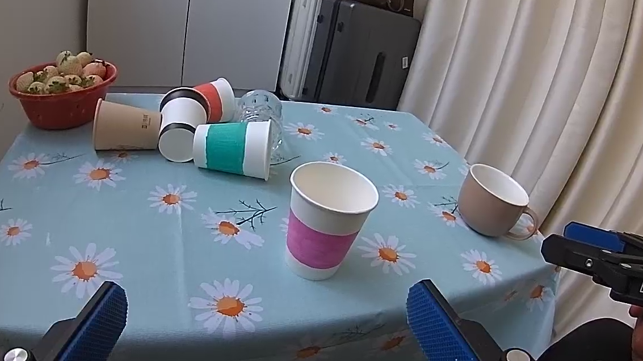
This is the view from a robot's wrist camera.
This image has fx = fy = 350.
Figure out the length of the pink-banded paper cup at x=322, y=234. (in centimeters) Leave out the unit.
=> 10.5
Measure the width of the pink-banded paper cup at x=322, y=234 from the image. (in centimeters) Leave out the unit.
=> 6.3
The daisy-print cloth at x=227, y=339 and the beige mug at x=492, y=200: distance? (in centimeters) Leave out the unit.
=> 35.7
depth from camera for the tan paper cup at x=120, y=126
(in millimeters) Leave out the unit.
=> 417
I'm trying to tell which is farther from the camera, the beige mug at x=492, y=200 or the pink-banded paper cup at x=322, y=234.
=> beige mug
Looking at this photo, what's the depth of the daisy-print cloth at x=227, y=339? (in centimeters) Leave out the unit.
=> 25.7
